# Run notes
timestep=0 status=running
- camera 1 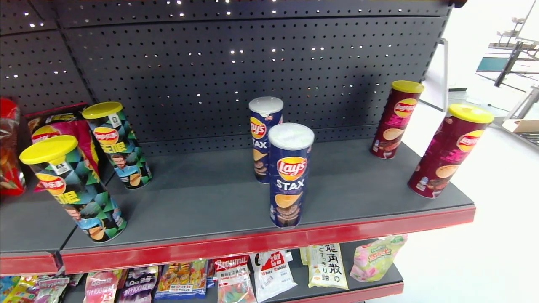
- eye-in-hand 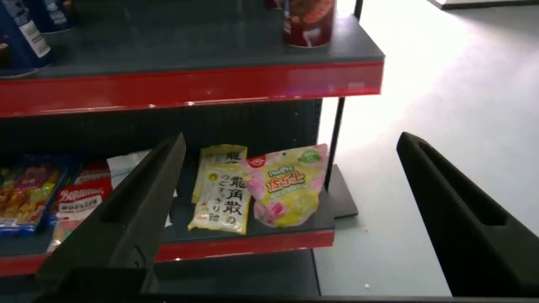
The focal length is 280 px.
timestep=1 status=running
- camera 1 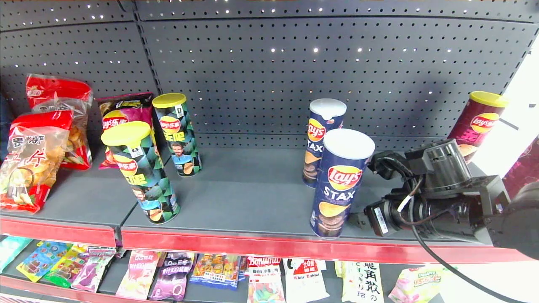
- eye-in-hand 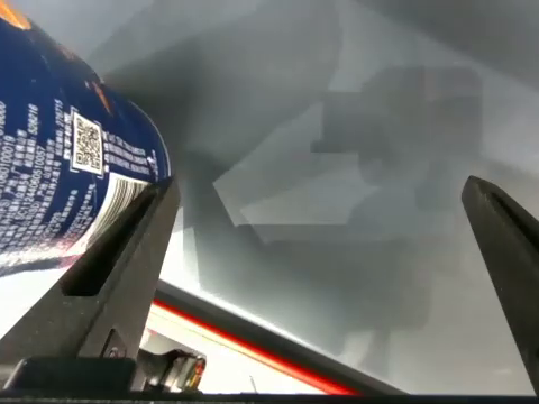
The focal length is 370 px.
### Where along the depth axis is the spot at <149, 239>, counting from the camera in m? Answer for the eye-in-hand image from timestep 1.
0.11 m

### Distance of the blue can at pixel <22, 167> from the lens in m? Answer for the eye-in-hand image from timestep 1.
0.08 m

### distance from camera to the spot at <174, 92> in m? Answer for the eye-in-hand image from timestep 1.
0.15 m

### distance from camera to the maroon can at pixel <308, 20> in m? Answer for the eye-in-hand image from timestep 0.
0.33 m

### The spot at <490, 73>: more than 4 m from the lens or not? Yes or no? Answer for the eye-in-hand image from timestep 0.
No

